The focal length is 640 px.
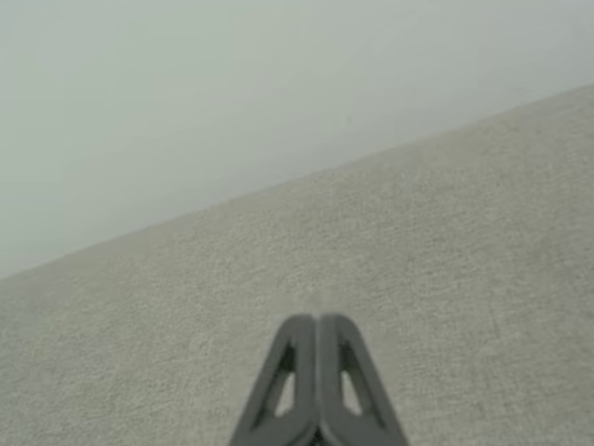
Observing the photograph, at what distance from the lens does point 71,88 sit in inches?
26.25

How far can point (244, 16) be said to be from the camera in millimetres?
612

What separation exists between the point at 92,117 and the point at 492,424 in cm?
56.7

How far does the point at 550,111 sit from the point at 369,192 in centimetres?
13.5

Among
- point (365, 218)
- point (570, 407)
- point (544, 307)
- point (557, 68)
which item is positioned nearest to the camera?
point (570, 407)

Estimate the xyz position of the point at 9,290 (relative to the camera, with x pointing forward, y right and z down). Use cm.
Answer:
(54.6, -25.0, 5.9)

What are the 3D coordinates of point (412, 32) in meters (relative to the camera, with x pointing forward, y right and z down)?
(0.604, 0.108, -0.175)

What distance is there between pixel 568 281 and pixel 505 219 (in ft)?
0.204

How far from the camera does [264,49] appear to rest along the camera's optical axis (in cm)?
62.5

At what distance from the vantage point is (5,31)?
0.644 m

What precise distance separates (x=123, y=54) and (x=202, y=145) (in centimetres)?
11.6

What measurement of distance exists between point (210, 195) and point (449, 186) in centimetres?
37.9

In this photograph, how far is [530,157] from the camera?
37.8 cm

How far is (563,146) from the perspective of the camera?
1.225ft

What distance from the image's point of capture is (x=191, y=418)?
0.295 meters

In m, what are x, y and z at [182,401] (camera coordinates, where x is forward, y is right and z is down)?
(0.308, -0.058, 0.089)

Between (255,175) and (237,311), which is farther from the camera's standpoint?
(255,175)

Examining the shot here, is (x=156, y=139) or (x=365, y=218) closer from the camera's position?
(x=365, y=218)

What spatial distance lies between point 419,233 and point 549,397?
136mm

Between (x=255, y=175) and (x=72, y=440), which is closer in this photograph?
(x=72, y=440)

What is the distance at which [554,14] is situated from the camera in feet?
1.916

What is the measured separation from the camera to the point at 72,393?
1.156 ft

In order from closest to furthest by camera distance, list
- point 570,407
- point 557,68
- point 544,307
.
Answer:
point 570,407, point 544,307, point 557,68
